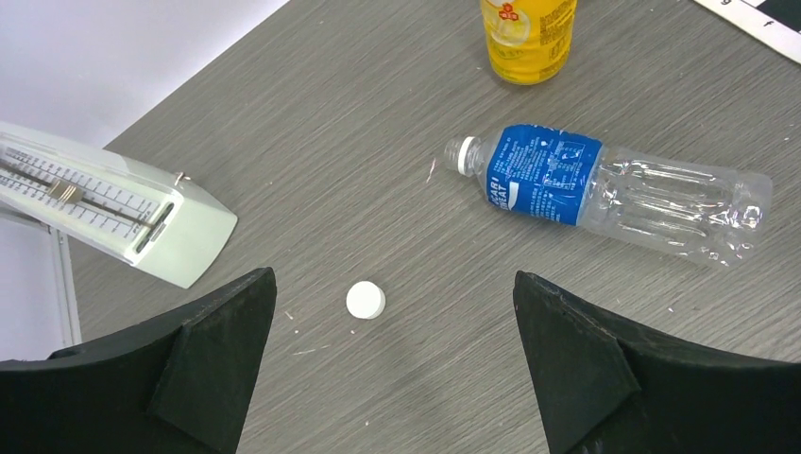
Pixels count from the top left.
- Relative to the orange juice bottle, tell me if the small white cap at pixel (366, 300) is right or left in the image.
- Left
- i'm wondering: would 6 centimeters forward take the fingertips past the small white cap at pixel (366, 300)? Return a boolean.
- False
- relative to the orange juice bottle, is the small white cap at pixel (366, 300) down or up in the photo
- Down
